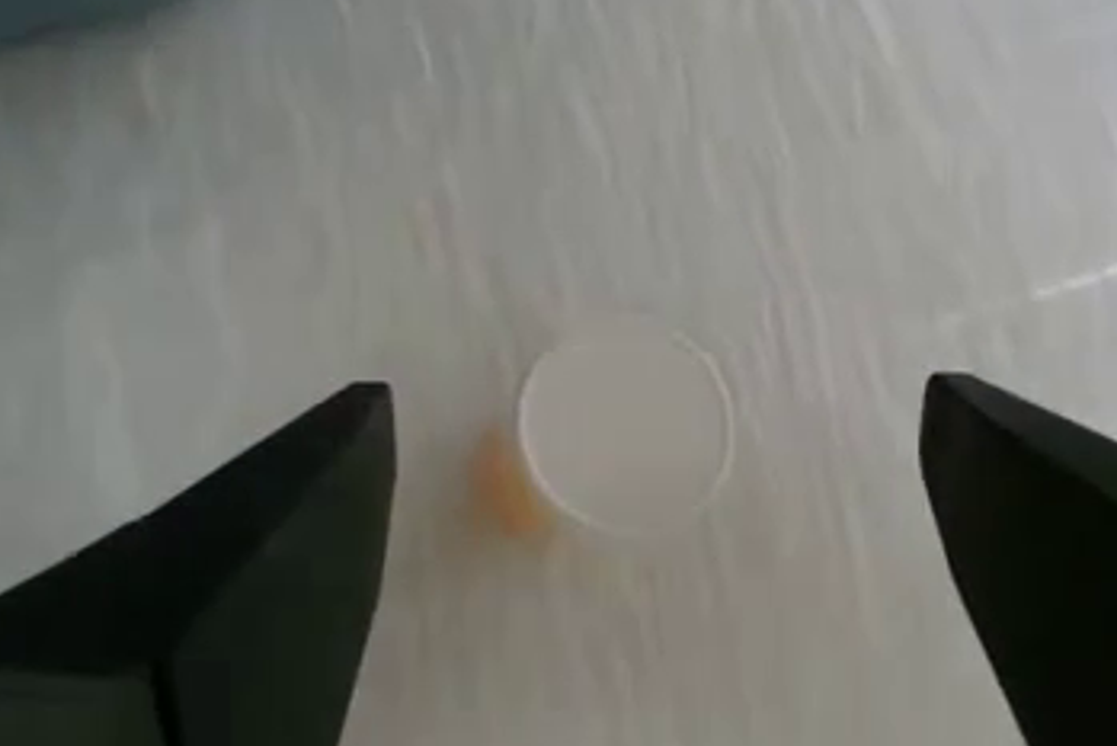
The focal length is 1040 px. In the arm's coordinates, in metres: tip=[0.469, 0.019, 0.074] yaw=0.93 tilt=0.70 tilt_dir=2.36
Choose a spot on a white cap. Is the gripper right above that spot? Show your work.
White cap: pixel (622, 430)
Spot straight below the gripper: (667, 449)
Gap right in the image ≈ -0.005 m
Gap up in the image ≈ 0.002 m
Image right, in the arm's axes = (cos(yaw), sin(yaw)) = (cos(0.93), sin(0.93)) = (0.598, 0.802)
Image up, in the arm's axes = (-sin(yaw), cos(yaw)) = (-0.802, 0.598)
Move = gap right · image right + gap up · image up = -0.005 · (0.598, 0.802) + 0.002 · (-0.802, 0.598) = (-0.005, -0.003) m
New position = tip + move = (0.469, 0.019) + (-0.005, -0.003) = (0.464, 0.016) m
Distance to move = √((-0.005)² + (-0.003)²) = 0.006 m
Lined up (within 0.02 m)? 0.006 < 0.02, so yes
